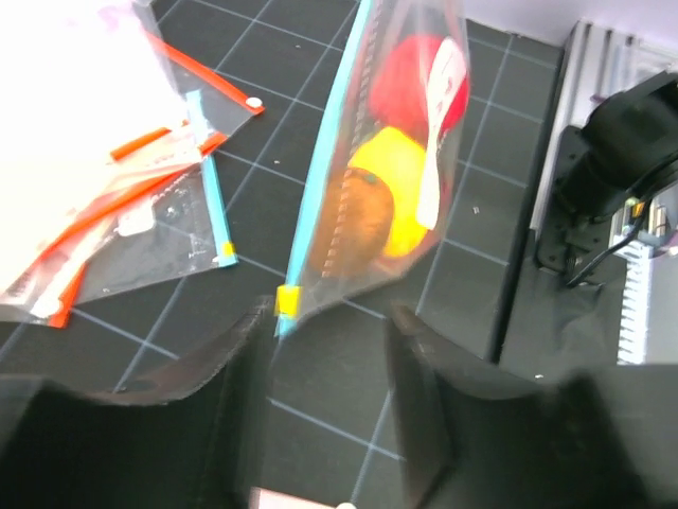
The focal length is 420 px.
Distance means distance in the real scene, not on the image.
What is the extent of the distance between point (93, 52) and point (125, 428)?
57.5 centimetres

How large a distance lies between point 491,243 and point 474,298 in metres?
0.066

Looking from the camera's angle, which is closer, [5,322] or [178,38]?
[5,322]

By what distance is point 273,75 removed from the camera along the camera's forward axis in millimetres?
508

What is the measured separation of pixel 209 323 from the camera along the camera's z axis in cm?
37.7

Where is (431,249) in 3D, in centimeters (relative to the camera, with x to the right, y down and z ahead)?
(9.4, -0.7, 42.5)

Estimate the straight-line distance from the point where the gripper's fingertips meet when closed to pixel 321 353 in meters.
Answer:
0.235

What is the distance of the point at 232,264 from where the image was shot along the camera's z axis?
40.2 centimetres

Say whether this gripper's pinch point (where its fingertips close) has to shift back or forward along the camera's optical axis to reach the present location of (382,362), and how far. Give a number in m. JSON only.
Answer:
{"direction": "forward", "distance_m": 0.225}

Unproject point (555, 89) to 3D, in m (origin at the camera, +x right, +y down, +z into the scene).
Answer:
(0.281, -0.217, 0.536)

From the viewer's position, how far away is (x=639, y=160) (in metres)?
0.333

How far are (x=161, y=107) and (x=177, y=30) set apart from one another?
143 millimetres

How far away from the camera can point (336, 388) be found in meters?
0.362

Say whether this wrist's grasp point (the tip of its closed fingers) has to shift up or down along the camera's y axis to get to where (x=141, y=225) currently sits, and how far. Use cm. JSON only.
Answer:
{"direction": "up", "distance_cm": 4.9}

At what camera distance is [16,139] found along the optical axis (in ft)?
1.404

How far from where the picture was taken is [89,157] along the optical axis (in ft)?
1.353

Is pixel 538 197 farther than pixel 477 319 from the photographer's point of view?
Yes

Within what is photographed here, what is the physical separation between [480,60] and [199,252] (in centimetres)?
43.5

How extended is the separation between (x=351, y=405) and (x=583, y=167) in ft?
1.045

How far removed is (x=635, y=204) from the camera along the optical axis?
461mm

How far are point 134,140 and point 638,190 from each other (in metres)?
0.483

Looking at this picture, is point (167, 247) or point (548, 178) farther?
point (548, 178)

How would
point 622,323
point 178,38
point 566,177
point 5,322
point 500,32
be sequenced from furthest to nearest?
point 500,32 → point 178,38 → point 566,177 → point 622,323 → point 5,322

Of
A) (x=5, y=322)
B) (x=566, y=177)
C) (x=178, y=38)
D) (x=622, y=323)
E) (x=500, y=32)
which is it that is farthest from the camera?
(x=500, y=32)

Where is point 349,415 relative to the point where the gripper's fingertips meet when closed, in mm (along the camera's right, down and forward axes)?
(11, 116, 204)

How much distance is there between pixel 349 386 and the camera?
14.30 inches

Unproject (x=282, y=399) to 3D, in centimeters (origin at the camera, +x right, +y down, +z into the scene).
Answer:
(-4.9, 12.2, 35.4)
